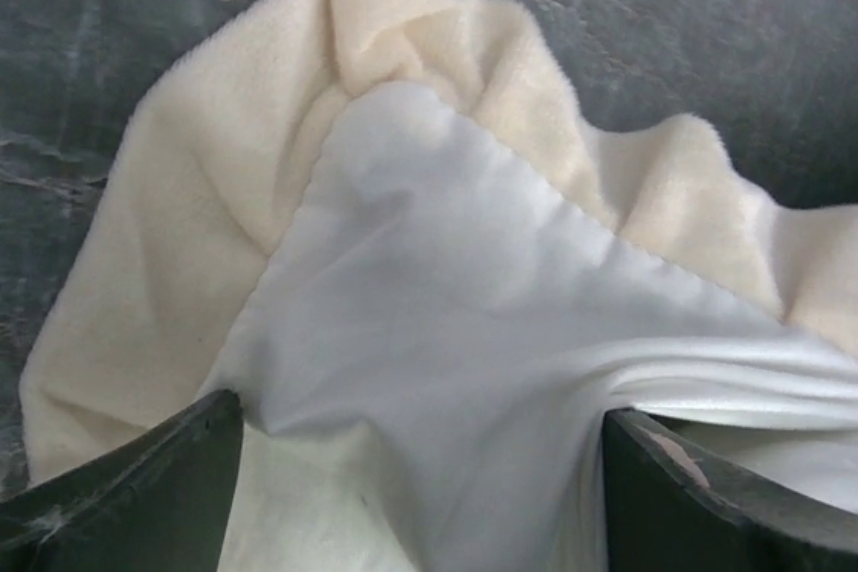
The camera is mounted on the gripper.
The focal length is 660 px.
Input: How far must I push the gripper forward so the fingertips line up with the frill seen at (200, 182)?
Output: 3.2 cm
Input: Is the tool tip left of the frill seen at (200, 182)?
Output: Nope
